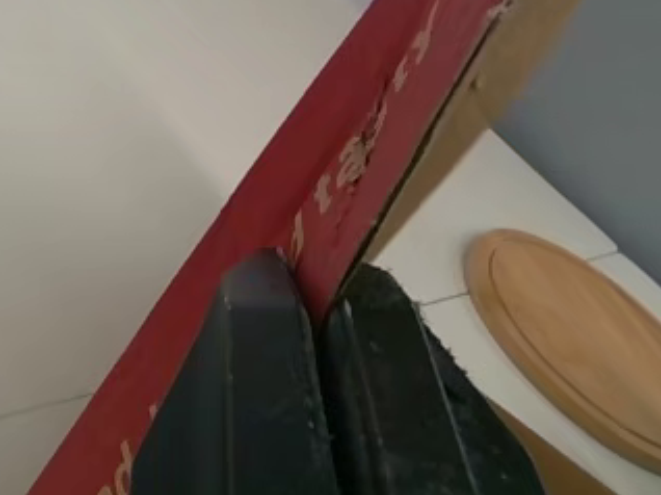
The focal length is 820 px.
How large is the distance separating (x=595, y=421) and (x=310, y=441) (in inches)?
17.21

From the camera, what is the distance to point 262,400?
65 millimetres

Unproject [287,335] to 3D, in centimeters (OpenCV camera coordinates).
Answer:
(-0.4, 0.7, 7.2)

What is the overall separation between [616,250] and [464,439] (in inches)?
27.53

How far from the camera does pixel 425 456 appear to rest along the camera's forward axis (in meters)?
0.065

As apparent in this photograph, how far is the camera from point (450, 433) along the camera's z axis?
0.067 m

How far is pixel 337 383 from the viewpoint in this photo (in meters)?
0.071

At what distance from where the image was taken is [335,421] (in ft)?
0.225

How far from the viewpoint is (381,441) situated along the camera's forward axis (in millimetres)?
65

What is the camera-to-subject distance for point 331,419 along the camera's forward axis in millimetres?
69

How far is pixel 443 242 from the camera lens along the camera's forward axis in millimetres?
552

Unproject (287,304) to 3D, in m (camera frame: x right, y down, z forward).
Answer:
(-0.004, 0.005, 0.076)

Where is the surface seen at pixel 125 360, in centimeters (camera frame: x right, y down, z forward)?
(-3.4, 1.9, 13.9)

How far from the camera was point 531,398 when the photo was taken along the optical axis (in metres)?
0.468

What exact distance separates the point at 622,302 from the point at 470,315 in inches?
6.69
